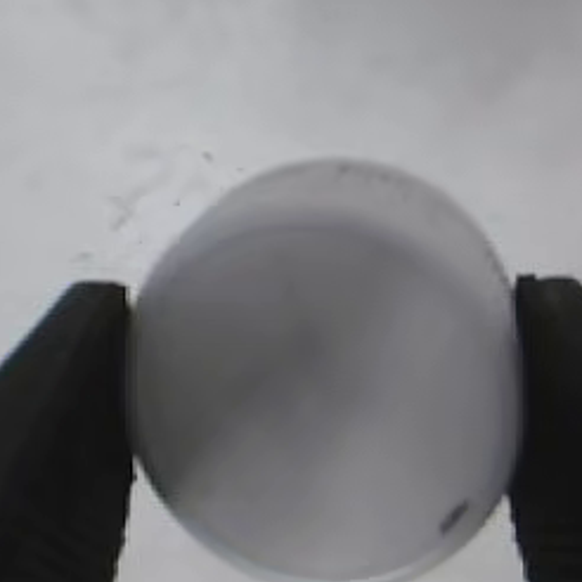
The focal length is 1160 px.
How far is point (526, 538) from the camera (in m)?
0.11
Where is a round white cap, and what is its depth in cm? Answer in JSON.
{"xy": [325, 372], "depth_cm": 10.9}
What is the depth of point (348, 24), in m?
0.18
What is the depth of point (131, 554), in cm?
21.4
